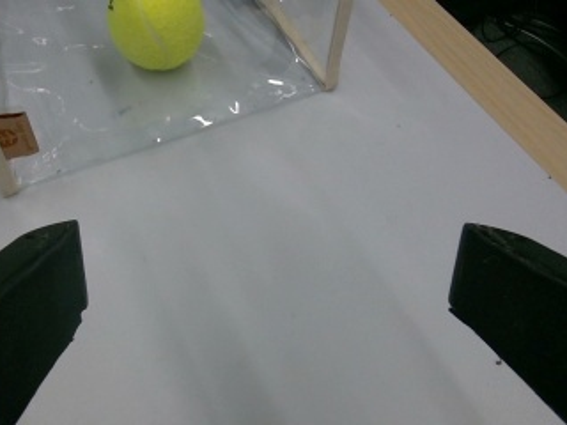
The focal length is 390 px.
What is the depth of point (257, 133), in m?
0.28
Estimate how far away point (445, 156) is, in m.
0.29
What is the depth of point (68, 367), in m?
0.19
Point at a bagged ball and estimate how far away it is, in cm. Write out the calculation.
Location: (156, 30)
Edges: (110, 35), (202, 35)
Span in the image = 202 - 110 = 92 px
Real span ~ 6.3 cm
Depth = focal length * real span / span in the image = 390 * 6.3 / 92 = 26.7 cm
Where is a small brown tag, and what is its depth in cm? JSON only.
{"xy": [6, 135], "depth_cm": 19.7}
